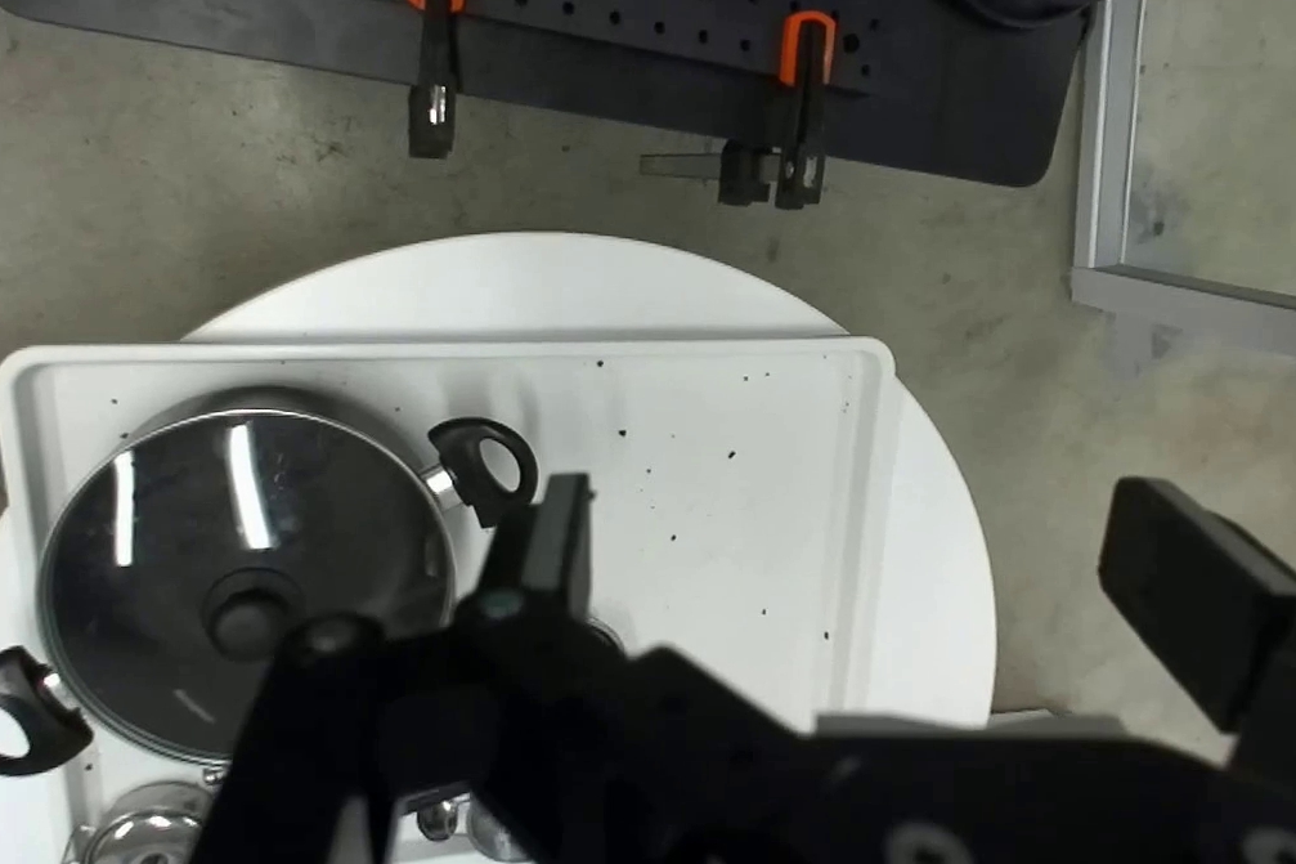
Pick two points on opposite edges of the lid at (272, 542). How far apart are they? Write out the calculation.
Physical size ~ 24.9 cm
Opposite edges: (60, 672), (402, 463)
Apparent size = sqrt((402 - 60)**2 + (672 - 463)**2) = 401 px
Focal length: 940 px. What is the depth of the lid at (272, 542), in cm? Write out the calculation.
Depth = focal length * physical size / apparent size = 940 * 24.9 / 401 = 58.4 cm
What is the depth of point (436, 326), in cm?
71.4
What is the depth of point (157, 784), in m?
0.74
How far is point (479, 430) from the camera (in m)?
0.63
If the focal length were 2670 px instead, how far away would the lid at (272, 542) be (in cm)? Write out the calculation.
Depth = focal length * physical size / apparent size = 2670 * 24.9 / 401 = 165.8 cm
